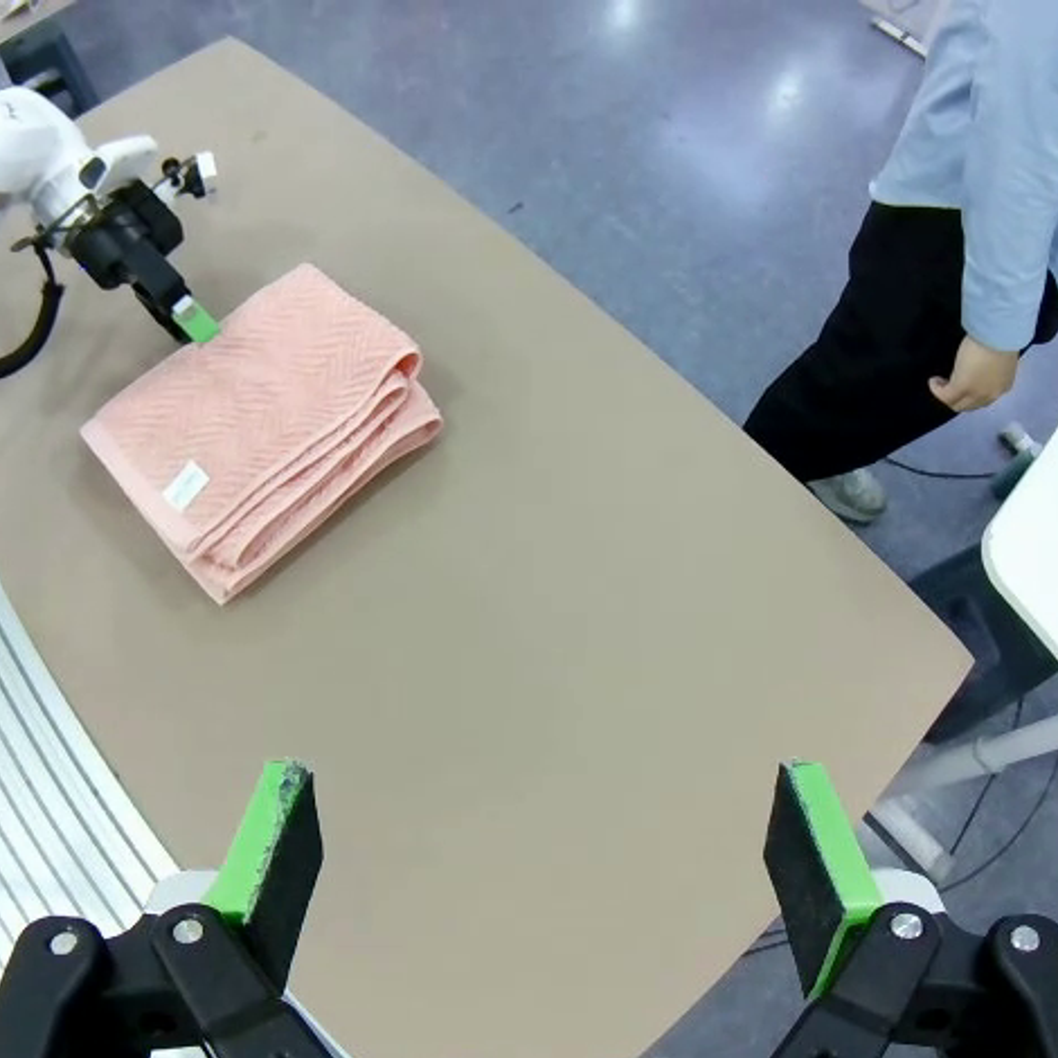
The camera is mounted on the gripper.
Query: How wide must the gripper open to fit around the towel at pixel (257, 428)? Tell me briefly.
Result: Roughly 25.5cm.
